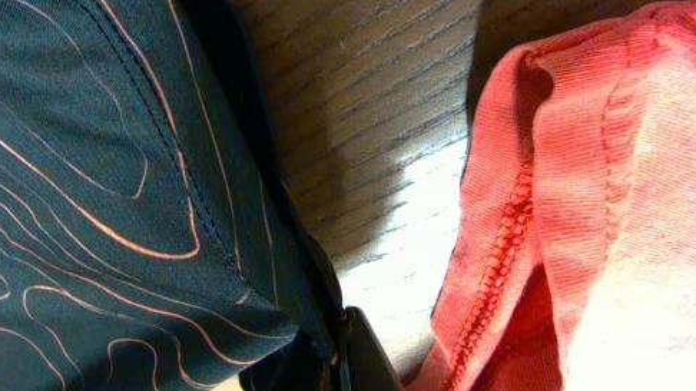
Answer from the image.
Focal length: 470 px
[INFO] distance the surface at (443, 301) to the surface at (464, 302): 0.9 cm
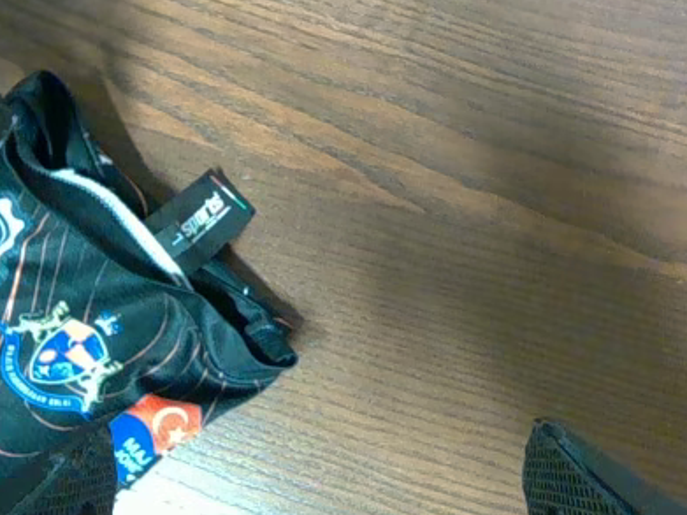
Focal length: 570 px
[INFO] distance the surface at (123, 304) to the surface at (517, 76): 22.6 cm
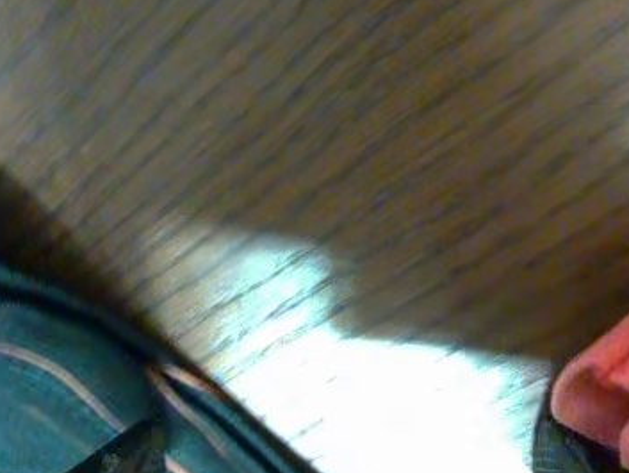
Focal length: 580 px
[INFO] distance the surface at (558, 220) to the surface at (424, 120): 2.3 cm
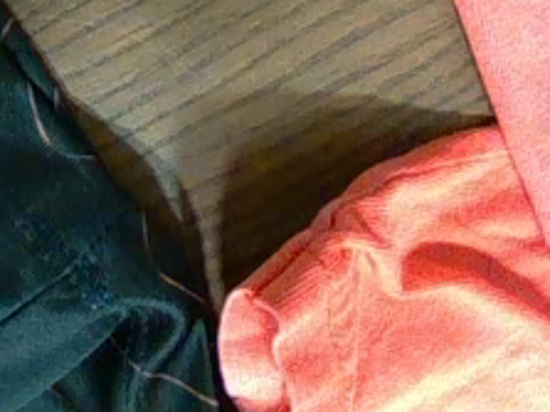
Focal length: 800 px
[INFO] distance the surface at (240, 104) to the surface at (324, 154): 2.1 cm
